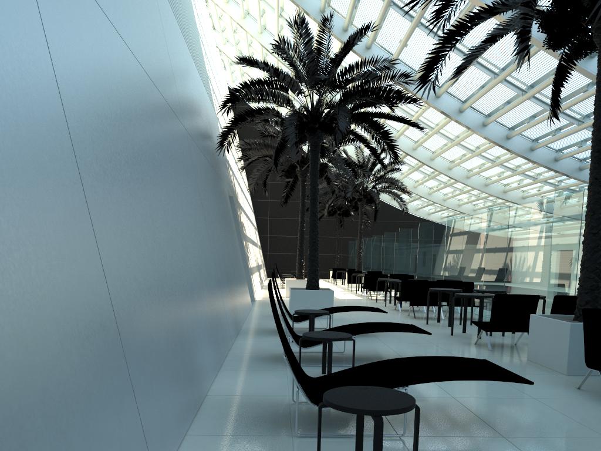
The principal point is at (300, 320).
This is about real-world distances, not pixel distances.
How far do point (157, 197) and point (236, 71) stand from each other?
30.8m

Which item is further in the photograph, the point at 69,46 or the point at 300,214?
the point at 300,214

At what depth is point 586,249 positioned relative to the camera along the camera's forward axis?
6634mm

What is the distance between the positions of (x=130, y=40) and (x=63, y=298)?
3.68 metres

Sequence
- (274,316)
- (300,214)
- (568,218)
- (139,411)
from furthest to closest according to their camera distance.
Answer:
(300,214) → (568,218) → (274,316) → (139,411)

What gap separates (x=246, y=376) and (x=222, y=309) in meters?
1.97

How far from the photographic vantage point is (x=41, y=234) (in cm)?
212

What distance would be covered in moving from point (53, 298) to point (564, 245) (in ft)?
29.3

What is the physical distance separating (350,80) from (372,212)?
86.5 ft

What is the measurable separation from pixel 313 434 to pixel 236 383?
5.88 feet

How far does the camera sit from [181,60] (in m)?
8.82

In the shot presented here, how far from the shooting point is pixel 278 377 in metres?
5.81

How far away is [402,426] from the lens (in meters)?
4.16

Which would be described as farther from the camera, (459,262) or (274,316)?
(459,262)

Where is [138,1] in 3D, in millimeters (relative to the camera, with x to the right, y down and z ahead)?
(-1800, -3539, 5675)

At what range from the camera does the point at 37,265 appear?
2031mm

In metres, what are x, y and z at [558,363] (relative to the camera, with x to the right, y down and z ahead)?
(3.24, 0.53, 6.42)

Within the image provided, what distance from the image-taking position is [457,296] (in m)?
9.33

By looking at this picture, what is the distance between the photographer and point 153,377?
332cm

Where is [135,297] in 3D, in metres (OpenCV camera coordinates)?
(-1.06, -0.15, 3.27)

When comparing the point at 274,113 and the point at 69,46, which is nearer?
the point at 69,46

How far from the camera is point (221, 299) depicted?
25.2 feet

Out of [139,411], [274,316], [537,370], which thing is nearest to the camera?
[139,411]
